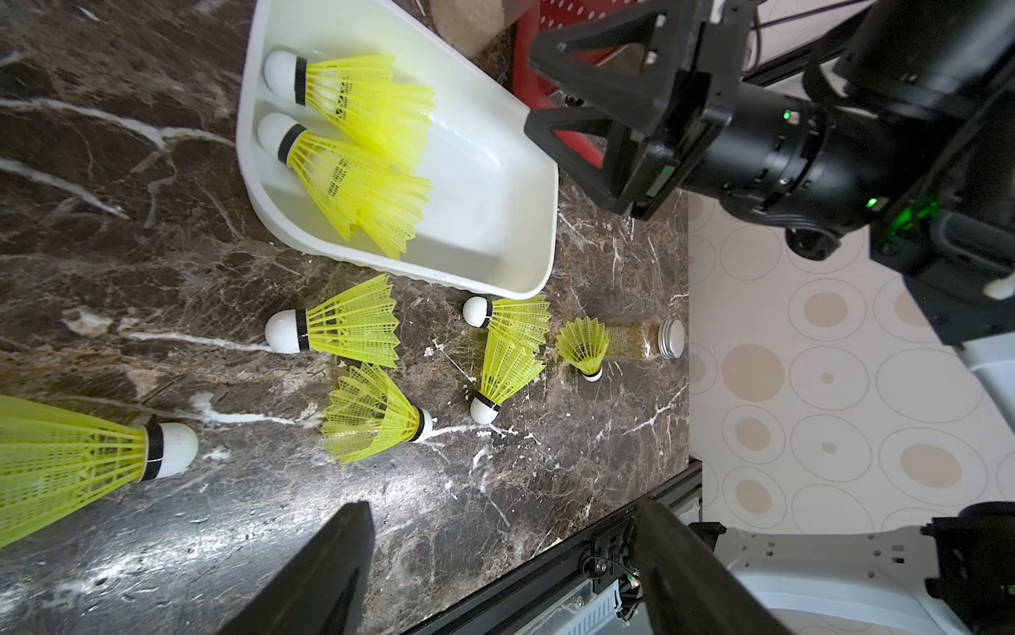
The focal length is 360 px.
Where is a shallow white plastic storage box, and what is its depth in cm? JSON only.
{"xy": [481, 247], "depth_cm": 35.8}
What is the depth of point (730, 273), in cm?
74.0
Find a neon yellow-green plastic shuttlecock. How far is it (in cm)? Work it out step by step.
Position in the image: (371, 415)
Edge pixels: (355, 368), (384, 449)
Apparent size = √((384 − 355)² + (449 − 368)²) = 86 px
Physical size ≈ 6.3 cm
Depth = focal length × physical size / apparent size = 360 × 6.3 / 86 = 26.4 cm
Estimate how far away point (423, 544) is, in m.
0.31
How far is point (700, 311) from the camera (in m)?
0.78
